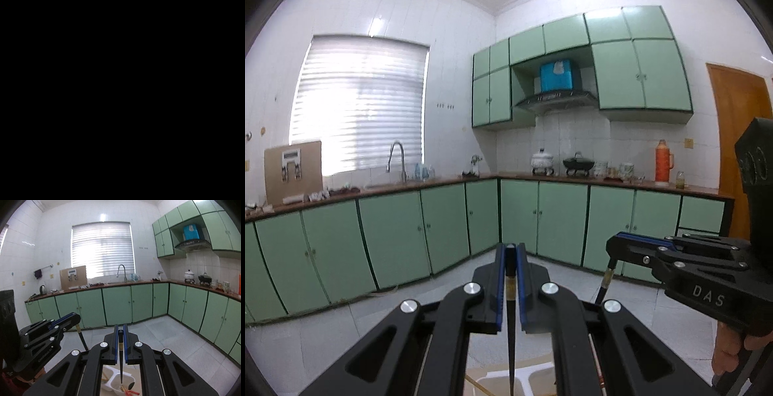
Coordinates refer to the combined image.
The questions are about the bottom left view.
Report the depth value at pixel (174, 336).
Approximately 1.23 m.
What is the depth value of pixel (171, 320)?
Approximately 1.72 m.
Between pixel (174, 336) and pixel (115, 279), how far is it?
Approximately 1.65 m.
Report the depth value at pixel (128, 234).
Approximately 1.80 m.
